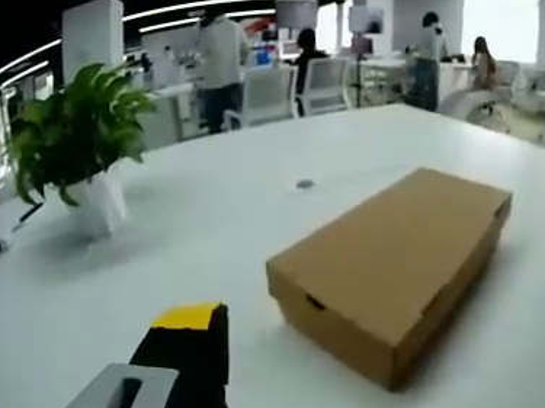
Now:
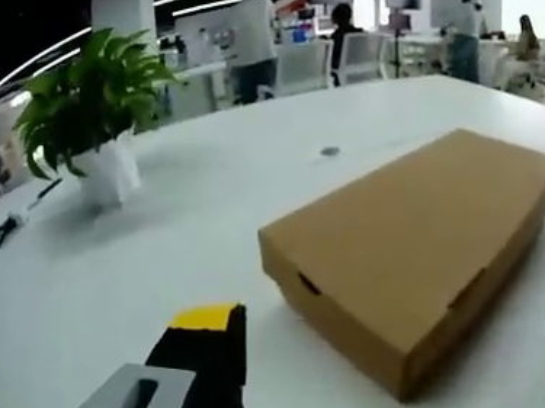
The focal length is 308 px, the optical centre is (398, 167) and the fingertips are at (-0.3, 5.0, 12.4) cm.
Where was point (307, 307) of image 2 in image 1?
[308, 323]
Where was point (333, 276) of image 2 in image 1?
[334, 295]
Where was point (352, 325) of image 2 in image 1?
[351, 331]
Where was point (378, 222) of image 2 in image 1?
[363, 252]
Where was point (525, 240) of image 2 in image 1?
[479, 260]
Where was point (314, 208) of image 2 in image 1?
[310, 243]
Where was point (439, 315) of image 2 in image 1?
[415, 318]
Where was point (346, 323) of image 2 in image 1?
[346, 330]
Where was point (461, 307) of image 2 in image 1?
[431, 312]
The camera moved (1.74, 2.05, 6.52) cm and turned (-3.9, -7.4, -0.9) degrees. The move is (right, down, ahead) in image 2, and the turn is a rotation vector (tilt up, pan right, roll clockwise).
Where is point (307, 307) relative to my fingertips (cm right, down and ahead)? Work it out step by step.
Same point in image 1: (308, 323)
Lens distortion: too large to triangulate
Depth: about 21.5 cm
Right of the camera: about -7.1 cm
Down from the camera: about 10.8 cm
Offset = (right, down, depth) - fingertips = (-7.1, 10.8, 21.5) - (-0.3, 5.0, 12.4) = (-6.8, 5.8, 9.1) cm
Is that point where the fingertips would close? no
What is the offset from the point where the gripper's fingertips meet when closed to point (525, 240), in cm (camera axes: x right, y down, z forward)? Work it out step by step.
Same point in image 1: (479, 260)
Lens distortion: too large to triangulate
Depth: about 28.1 cm
Right of the camera: about 12.6 cm
Down from the camera: about 7.2 cm
Offset = (right, down, depth) - fingertips = (12.6, 7.2, 28.1) - (-0.3, 5.0, 12.4) = (12.9, 2.2, 15.7) cm
Is that point where the fingertips would close? no
